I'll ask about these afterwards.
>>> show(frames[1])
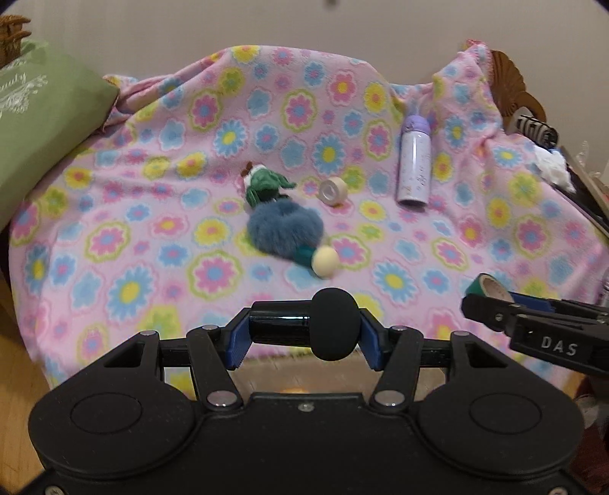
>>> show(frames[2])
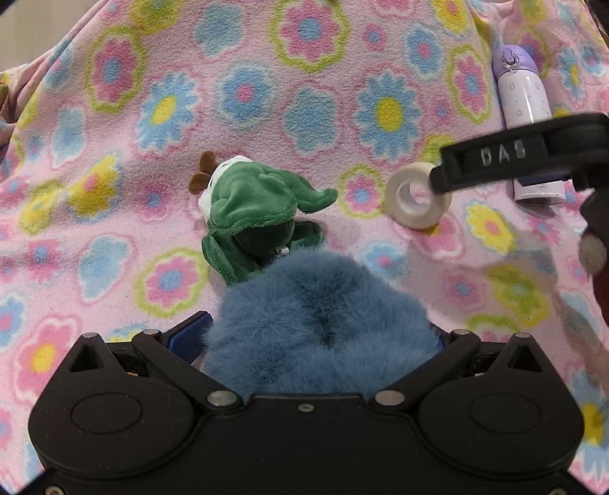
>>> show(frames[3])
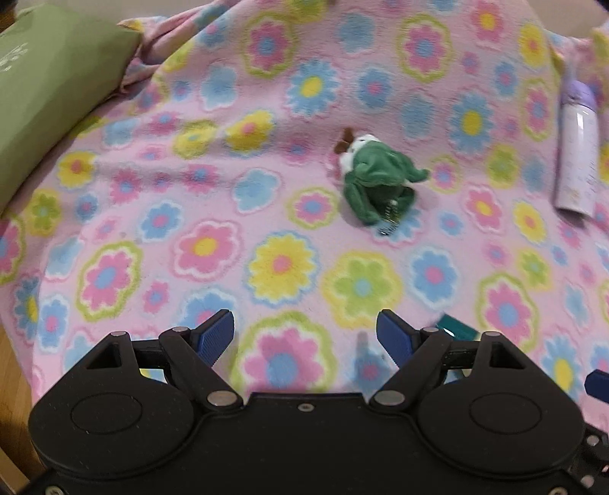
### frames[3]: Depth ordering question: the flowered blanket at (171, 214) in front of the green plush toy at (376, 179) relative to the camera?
no

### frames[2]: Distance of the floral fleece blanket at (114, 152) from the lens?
roughly 188 mm

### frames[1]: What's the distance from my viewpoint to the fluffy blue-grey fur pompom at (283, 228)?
roughly 359 mm

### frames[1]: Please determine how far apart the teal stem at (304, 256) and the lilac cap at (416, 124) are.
roughly 379 mm

